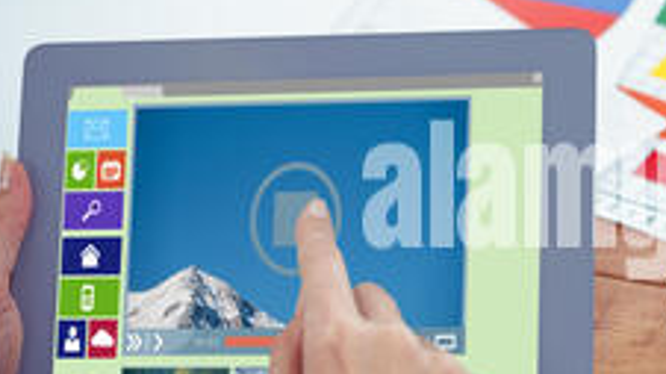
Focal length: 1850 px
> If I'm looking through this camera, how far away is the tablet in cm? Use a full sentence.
Looking through the camera, the tablet is about 76.2 centimetres away.
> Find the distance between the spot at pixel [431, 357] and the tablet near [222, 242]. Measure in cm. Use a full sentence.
The distance from the spot at pixel [431, 357] to the tablet near [222, 242] is 10.5 centimetres.
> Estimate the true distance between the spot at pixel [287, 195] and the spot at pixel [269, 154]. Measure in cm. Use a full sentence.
From the spot at pixel [287, 195] to the spot at pixel [269, 154] it is 1.9 centimetres.
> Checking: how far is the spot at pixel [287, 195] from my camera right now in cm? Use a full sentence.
The camera sees the spot at pixel [287, 195] at a depth of 76.4 centimetres.
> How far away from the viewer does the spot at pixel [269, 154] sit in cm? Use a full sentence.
Seen from the camera, the spot at pixel [269, 154] lies at a depth of 76.9 centimetres.
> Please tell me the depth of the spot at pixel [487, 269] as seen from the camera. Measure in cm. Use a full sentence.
The z-distance from the camera to the spot at pixel [487, 269] is 75.6 centimetres.
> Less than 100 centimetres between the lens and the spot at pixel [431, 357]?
Yes
